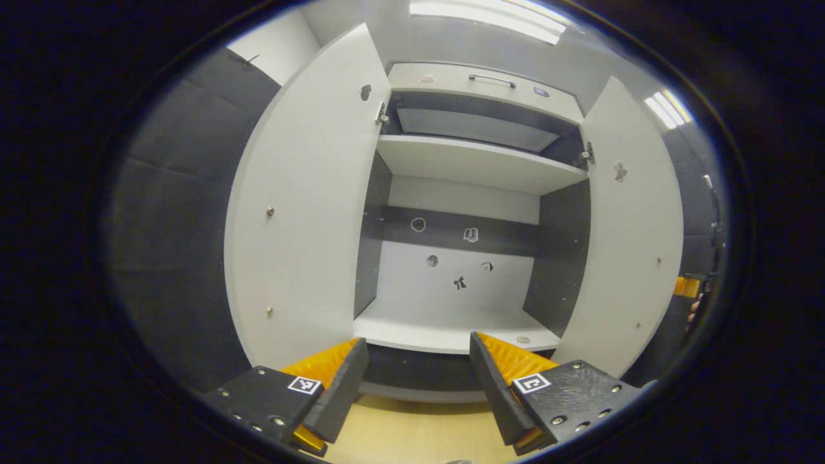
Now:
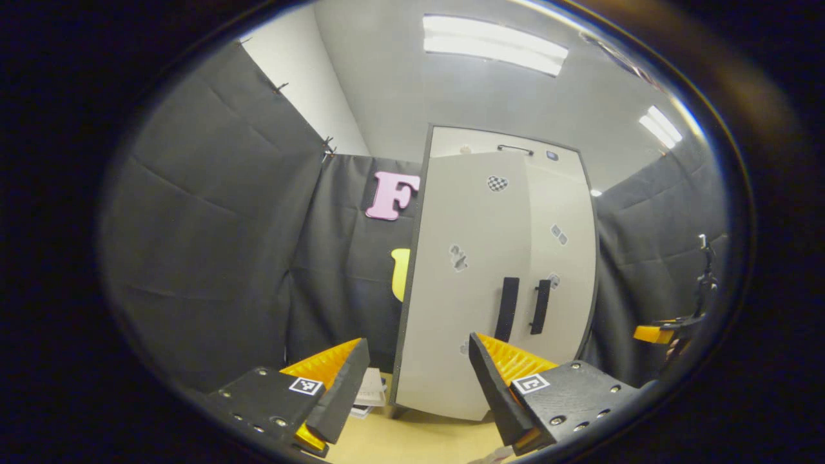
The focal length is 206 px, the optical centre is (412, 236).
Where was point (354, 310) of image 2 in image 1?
hidden
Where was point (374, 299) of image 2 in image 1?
hidden
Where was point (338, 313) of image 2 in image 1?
hidden
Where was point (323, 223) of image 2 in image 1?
hidden
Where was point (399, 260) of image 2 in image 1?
hidden
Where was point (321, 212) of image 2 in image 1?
hidden
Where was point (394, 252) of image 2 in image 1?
hidden
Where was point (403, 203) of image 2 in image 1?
hidden
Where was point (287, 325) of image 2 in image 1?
hidden
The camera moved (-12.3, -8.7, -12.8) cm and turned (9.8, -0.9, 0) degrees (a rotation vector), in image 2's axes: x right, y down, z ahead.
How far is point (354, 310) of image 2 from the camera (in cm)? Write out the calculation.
Match in image 1: hidden, so can't triangulate
Depth by eye ≈ 100.7 cm
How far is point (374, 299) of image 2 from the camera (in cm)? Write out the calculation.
Match in image 1: hidden, so can't triangulate
Depth by eye ≈ 103.6 cm
